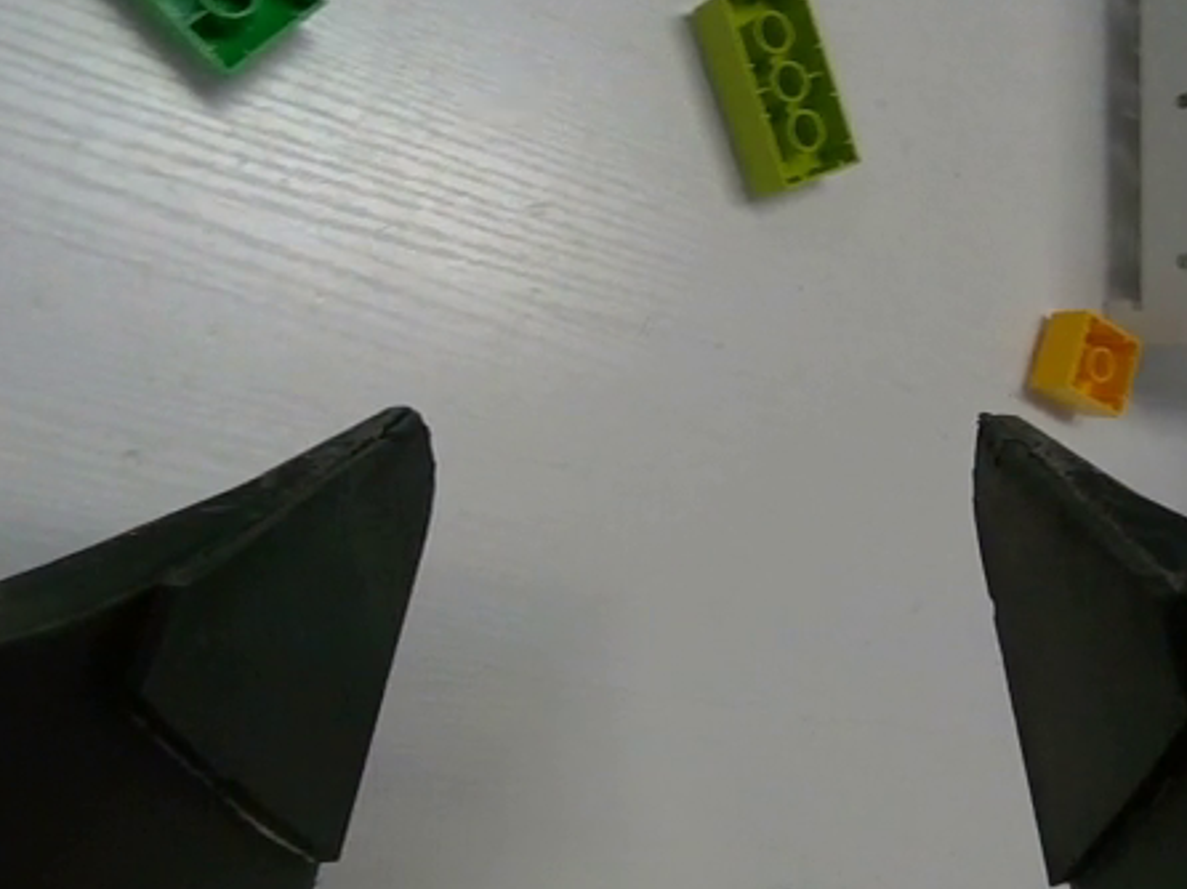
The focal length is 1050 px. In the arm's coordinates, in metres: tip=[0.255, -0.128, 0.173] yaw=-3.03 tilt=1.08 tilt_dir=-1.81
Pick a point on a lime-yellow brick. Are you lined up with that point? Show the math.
Lime-yellow brick: at (775, 81)
Going straight down, the gripper lands at: (403, 424)
Gap right in the image ≈ 0.103 m
Gap up in the image ≈ 0.106 m
Image right, in the arm's axes = (cos(yaw), sin(yaw)) = (cos(-3.03), sin(-3.03)) = (-0.994, -0.111)
Image up, in the arm's axes = (-sin(yaw), cos(yaw)) = (0.111, -0.994)
Move = gap right · image right + gap up · image up = 0.103 · (-0.994, -0.111) + 0.106 · (0.111, -0.994) = (-0.091, -0.117) m
Target = tip + move = (0.255, -0.128) + (-0.091, -0.117) = (0.164, -0.245) m
Distance to move = √((-0.091)² + (-0.117)²) = 0.148 m
Lined up (within 0.02 m)? 0.148 ≥ 0.02, so no
